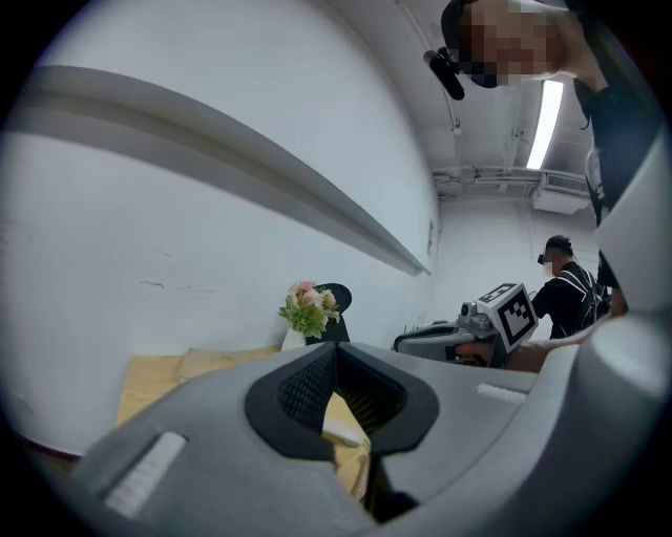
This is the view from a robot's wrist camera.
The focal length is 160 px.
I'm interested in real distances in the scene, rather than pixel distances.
Based on this photo, what's the distance between point column 474, row 231 and point column 329, row 222?
Answer:
3.3 m.
In this picture, how far from the camera is point column 329, row 222?
Answer:
0.9 m.
What's the depth to point column 480, row 286?
Answer:
2.4 m.
Is point column 474, row 231 nearer the camera than point column 389, row 175, or is it the reverse?
Answer:
Point column 389, row 175.
Which is nearer to us in this shot, point column 437, row 261 or point column 354, row 266?
Answer:
Point column 354, row 266.
Find the depth of point column 398, row 284.
Answer:
1.8 m.
